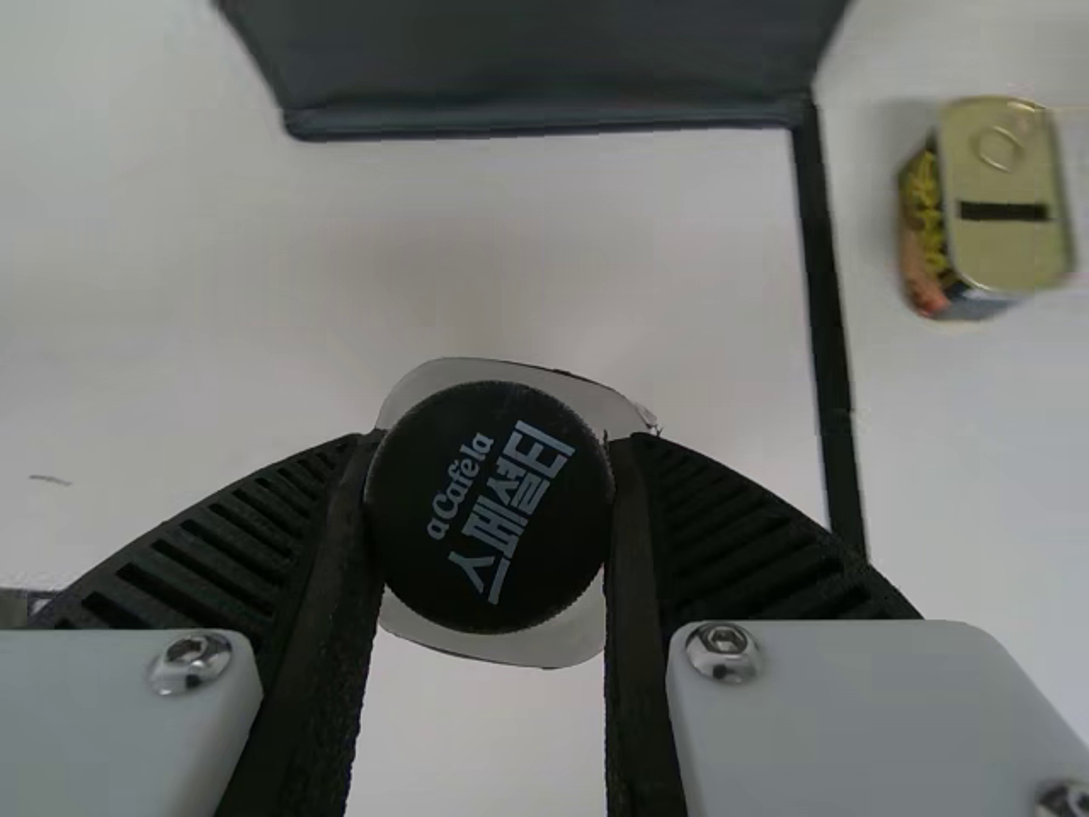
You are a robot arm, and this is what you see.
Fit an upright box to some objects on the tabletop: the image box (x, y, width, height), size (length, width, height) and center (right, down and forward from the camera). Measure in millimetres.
rectangular metal can: [898, 97, 176, 223], [103, 61, 48], [216, -95, 335] mm

